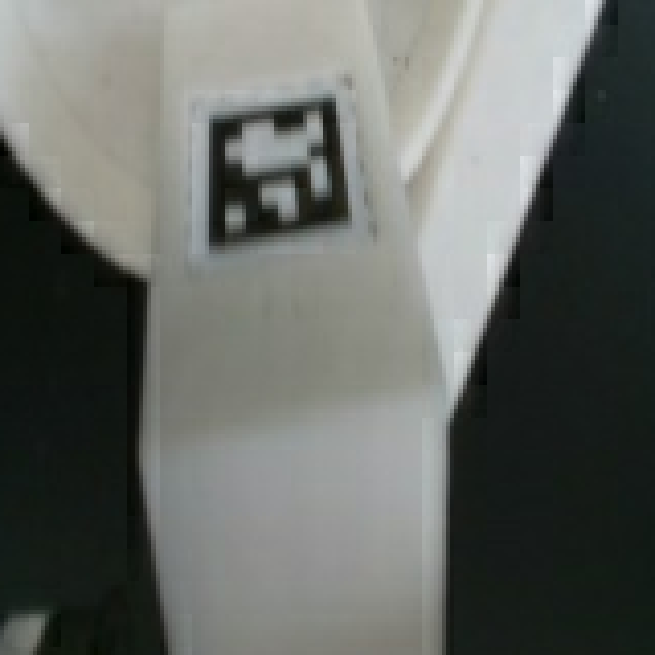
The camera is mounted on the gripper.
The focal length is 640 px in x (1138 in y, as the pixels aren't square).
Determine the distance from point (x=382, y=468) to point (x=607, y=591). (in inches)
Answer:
Straight-line distance, point (x=382, y=468) to point (x=607, y=591): 6.7 inches.
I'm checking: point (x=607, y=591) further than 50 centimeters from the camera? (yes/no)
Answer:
No
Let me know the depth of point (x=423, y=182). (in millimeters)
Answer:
The camera is separated from point (x=423, y=182) by 139 millimeters.
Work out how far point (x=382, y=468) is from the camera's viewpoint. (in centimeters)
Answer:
The camera sees point (x=382, y=468) at a depth of 7.7 centimeters.
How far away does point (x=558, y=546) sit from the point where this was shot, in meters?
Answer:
The z-distance from the camera to point (x=558, y=546) is 0.208 meters.
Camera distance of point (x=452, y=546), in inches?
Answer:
Point (x=452, y=546) appears at a camera distance of 8.0 inches.
